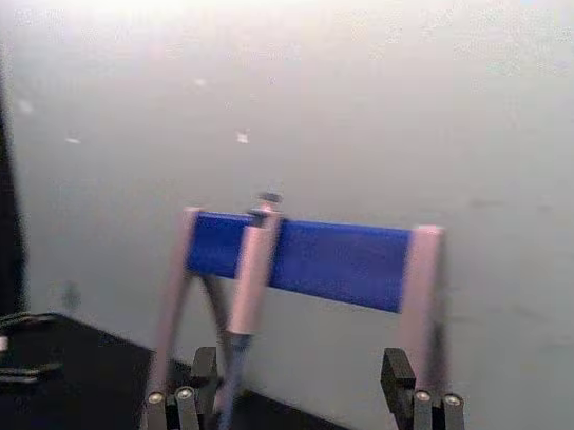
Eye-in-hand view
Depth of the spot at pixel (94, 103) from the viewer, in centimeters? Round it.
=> 76 cm
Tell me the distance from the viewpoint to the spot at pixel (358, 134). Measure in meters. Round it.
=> 0.47 m
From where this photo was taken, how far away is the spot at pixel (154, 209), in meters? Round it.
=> 0.69 m
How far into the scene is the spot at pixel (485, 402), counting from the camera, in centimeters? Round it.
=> 42 cm
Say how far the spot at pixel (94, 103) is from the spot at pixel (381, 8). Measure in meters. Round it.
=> 0.55 m
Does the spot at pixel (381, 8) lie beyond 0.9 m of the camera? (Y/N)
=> N
